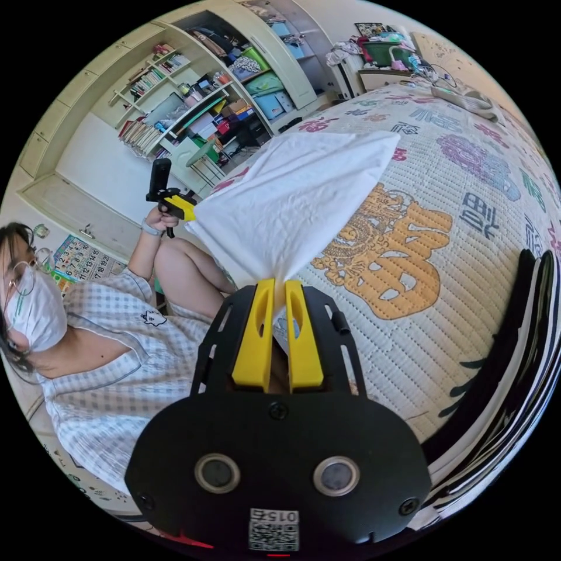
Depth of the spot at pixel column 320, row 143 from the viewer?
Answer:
The depth is 0.239 meters.
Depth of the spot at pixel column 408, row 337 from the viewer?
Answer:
The depth is 0.124 meters.
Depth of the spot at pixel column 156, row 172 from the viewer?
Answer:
The depth is 0.242 meters.
